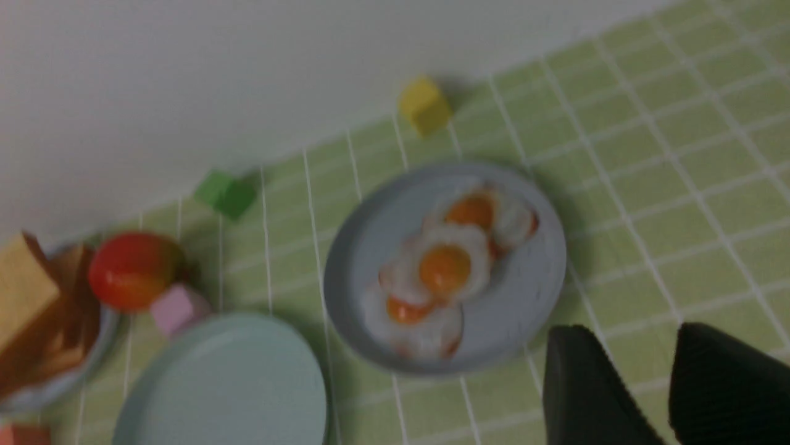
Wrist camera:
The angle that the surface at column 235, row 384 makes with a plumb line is 86°.
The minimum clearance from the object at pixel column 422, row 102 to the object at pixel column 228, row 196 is 17.9cm.
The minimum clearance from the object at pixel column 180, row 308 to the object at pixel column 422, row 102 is 25.5cm.
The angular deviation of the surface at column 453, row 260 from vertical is 76°.
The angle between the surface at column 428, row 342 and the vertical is 86°.
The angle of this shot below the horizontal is 49°.
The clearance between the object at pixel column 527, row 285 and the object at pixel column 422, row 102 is 4.9cm.
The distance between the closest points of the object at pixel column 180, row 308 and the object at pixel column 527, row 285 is 12.7cm.
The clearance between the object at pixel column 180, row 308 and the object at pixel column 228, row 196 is 8.7cm.
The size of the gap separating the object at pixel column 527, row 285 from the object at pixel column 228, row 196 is 14.2cm.
